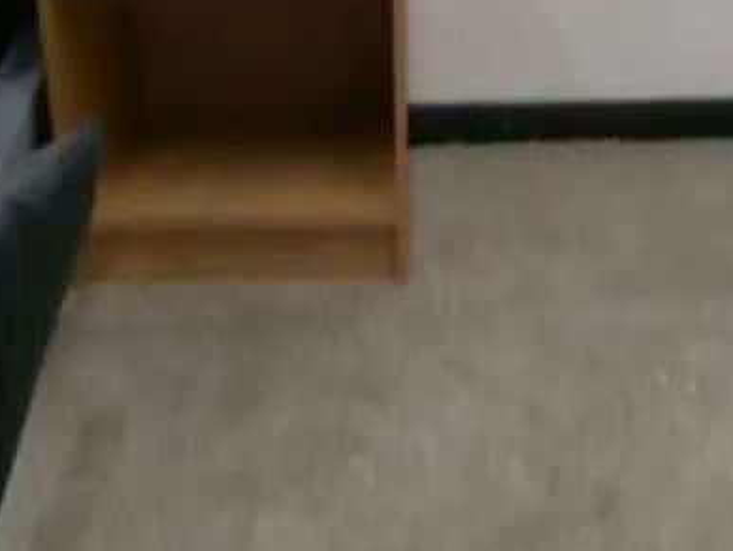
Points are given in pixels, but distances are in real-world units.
The Euclidean distance from the spot at [170, 27] to the spot at [309, 119] measures 0.7 feet.
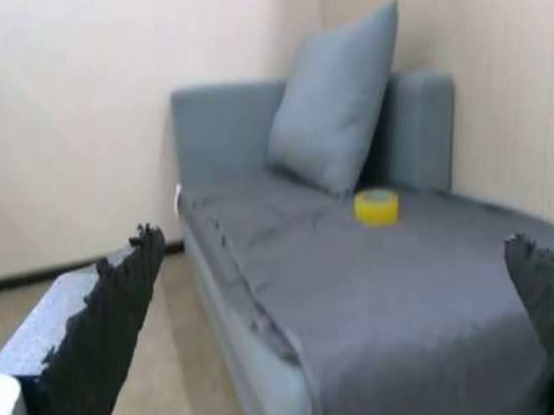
The Euclidean distance from the spot at [196, 92] to the spot at [112, 125] measures 1.3 feet.
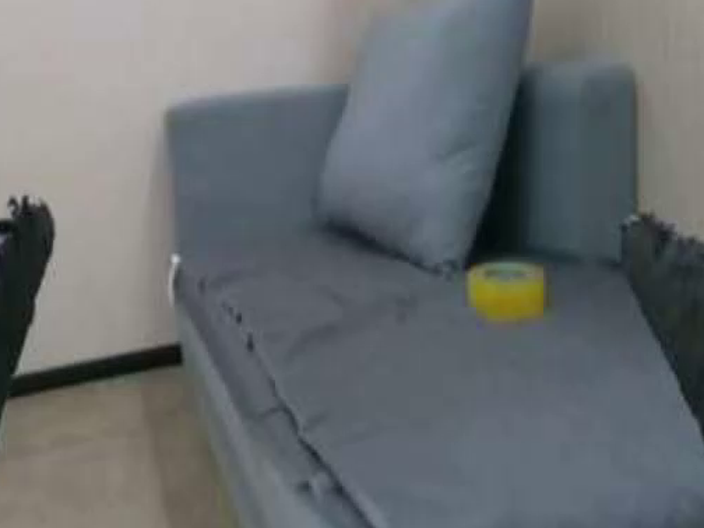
The Euclidean distance from the spot at [423, 425] to the spot at [447, 232] measures 1.9 feet.
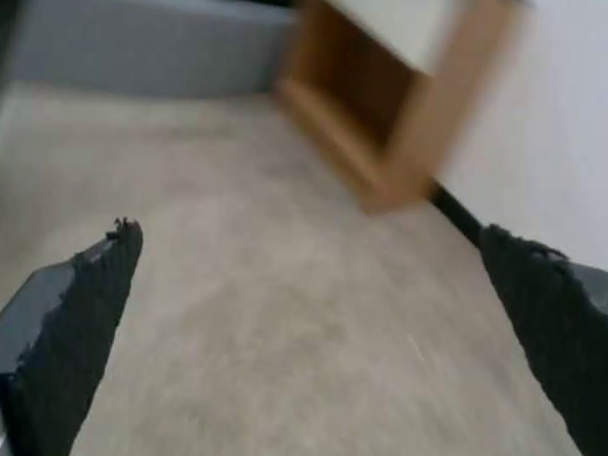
The Euclidean distance from the spot at [127, 427] to the spot at [505, 447] measures 2.0 feet.
